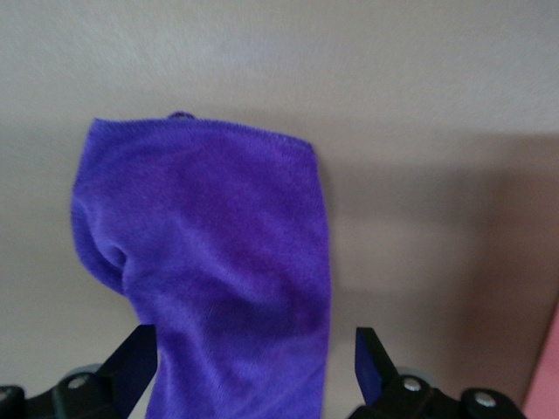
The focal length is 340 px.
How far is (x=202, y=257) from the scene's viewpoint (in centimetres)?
18.1

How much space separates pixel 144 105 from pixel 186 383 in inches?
6.19

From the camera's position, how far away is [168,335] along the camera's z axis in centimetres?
19.5

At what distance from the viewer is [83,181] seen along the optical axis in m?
0.19

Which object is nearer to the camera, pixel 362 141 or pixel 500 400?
pixel 500 400

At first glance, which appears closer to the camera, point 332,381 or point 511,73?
point 511,73

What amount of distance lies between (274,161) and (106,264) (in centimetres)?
12.1

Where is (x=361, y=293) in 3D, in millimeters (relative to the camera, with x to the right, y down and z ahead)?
(50, 52, 211)

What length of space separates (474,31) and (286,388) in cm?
22.3

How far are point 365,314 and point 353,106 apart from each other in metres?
0.13

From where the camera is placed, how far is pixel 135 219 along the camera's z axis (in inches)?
6.92

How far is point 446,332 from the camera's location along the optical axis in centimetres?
21.6

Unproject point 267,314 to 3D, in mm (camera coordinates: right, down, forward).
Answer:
(-8, 58, 188)

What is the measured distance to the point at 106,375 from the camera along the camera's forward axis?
11.3 centimetres

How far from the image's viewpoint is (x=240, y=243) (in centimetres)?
18.3

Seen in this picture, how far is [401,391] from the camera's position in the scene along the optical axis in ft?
0.33

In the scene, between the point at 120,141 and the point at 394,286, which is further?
the point at 394,286

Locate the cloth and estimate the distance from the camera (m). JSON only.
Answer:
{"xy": [219, 262], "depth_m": 0.182}
